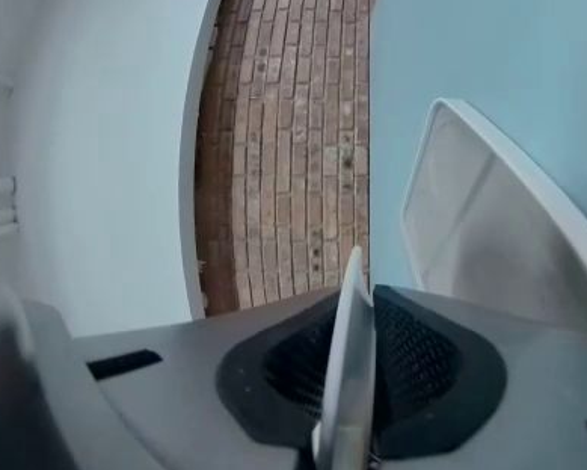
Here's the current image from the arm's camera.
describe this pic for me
A wrist camera view past a grey and black gripper with a thin pale piece at its middle, showing a strip of brick between a whitish surface and a light blue one, with a white-rimmed grey object on the right.
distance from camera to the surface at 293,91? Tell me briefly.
It's 824 millimeters away.
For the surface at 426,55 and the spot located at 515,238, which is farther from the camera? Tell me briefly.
My answer is the surface at 426,55.
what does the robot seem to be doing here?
It seems to be handling a thin, pale object with its gripper, though the exact goal isn't clear.
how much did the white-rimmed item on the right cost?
Can't tell from a photo.
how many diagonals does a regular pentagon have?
A regular pentagon has five diagonals.
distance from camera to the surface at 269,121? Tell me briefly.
That's 867 millimeters.
